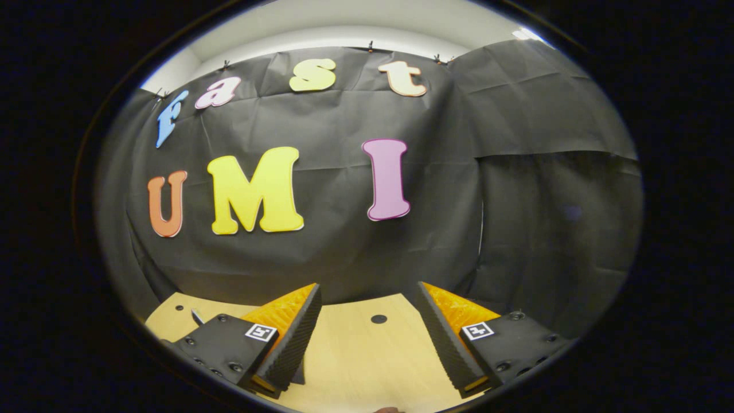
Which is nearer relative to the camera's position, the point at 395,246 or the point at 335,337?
the point at 335,337

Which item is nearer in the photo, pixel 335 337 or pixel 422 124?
pixel 335 337

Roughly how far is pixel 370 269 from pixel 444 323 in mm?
651

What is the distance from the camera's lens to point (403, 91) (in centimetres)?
64.0

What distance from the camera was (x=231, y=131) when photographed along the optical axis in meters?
0.52

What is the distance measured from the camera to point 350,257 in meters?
0.67

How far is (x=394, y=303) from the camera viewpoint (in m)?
0.67

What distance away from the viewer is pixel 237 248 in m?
0.55

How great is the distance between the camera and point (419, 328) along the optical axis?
0.49 meters

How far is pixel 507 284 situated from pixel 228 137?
4.472 feet

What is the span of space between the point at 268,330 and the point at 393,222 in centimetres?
62.9

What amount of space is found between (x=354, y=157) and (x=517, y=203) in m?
0.66

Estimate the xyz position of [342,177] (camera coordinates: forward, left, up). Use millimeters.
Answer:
(626, 89, 132)

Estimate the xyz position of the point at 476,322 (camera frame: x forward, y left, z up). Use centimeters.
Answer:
(7.1, -6.0, -7.0)

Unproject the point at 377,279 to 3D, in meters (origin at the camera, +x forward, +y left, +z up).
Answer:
(0.712, -0.039, -0.318)

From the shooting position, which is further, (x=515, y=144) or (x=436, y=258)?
(x=436, y=258)

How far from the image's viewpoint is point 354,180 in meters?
0.63

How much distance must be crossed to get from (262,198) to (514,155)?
96.1 cm

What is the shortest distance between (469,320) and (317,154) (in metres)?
0.66

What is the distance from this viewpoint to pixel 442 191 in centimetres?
69.0

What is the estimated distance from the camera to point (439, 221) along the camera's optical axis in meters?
0.71
